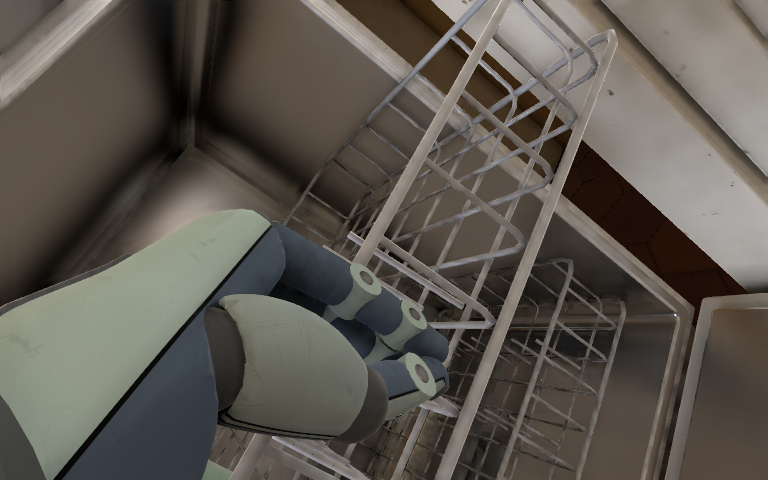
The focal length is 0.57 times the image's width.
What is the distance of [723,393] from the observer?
455mm

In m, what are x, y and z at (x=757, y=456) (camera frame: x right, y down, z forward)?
(0.337, 0.195, 0.401)

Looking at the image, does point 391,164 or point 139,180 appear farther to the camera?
point 139,180

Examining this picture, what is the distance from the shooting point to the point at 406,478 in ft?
2.729

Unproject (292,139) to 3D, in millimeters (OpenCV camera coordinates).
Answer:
(-134, -147, 650)

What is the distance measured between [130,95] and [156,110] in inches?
4.22

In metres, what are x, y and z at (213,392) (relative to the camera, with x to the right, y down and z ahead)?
(-0.027, 0.024, 0.071)

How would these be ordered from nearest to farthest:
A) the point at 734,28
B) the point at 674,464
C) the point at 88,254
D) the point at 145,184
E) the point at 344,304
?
1. the point at 344,304
2. the point at 734,28
3. the point at 674,464
4. the point at 88,254
5. the point at 145,184

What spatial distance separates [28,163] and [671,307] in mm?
709

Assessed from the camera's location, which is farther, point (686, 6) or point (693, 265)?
point (693, 265)

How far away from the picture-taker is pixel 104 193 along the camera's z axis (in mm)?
601

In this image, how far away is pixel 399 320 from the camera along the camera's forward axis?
142 millimetres

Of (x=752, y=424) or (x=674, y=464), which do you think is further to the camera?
(x=674, y=464)

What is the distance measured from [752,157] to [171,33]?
580 mm

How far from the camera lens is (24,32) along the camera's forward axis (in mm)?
314

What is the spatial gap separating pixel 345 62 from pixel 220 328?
1.412ft

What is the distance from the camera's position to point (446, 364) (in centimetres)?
23.5

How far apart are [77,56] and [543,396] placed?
27.36 inches

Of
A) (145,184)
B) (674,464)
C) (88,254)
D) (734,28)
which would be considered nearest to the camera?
(734,28)

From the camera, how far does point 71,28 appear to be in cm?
32.7

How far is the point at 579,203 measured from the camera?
3.640 feet

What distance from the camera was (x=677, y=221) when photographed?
488 millimetres
